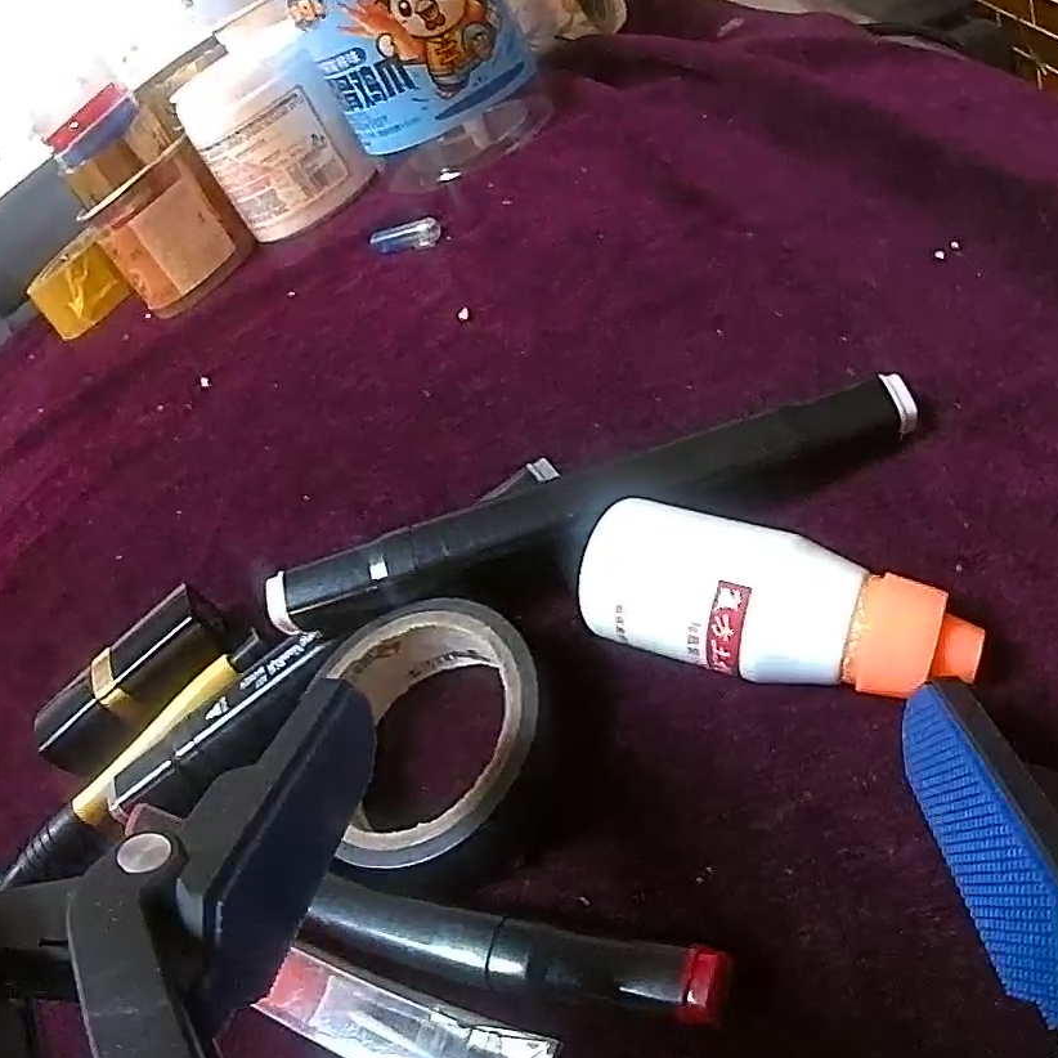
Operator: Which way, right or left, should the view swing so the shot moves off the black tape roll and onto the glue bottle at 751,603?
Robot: right
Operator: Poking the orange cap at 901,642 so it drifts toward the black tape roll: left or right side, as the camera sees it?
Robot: right
